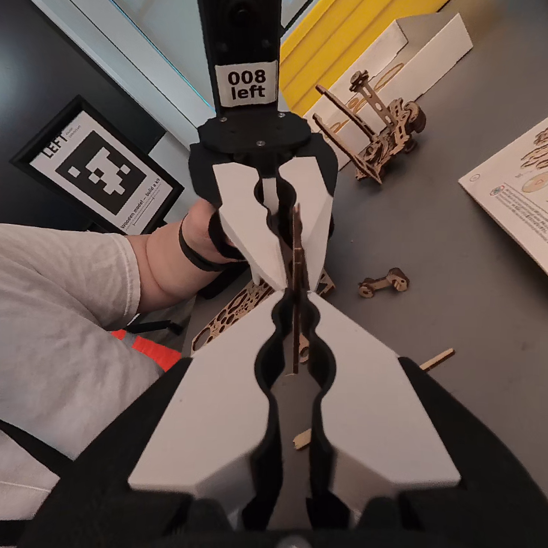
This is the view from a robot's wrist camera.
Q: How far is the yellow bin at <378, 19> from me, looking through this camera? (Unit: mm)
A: ~493 mm
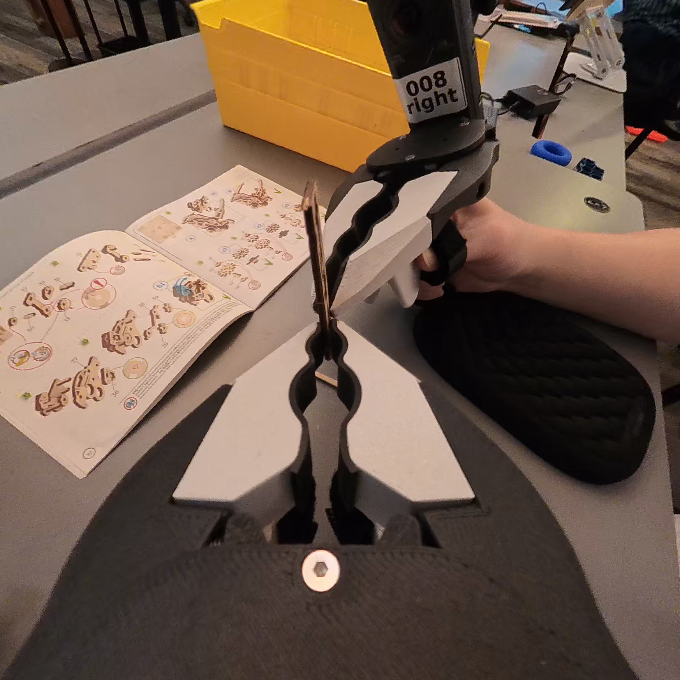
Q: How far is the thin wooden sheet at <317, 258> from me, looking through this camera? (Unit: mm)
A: ~110 mm
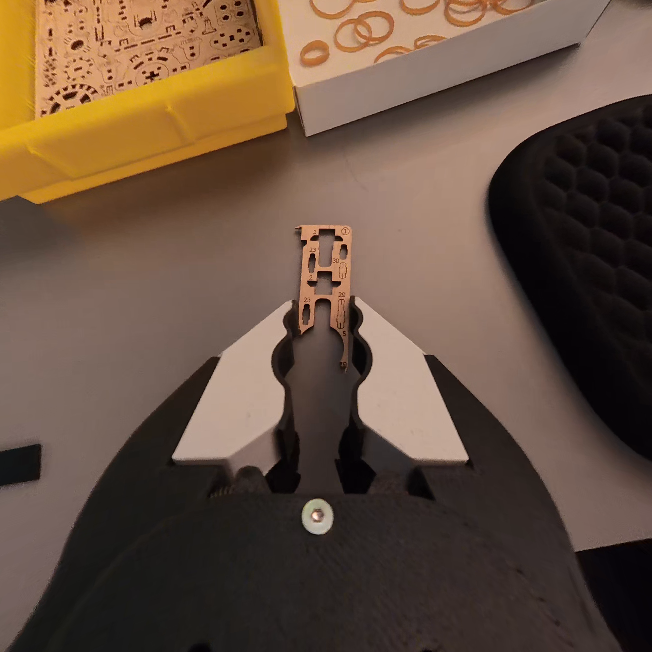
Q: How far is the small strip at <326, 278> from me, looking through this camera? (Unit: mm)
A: ~161 mm
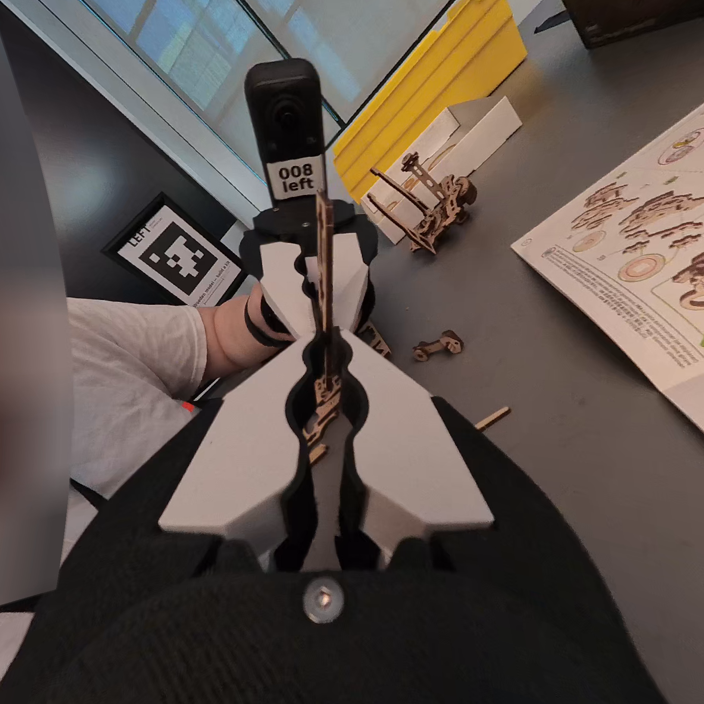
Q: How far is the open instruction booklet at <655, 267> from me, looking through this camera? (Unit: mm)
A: ~149 mm
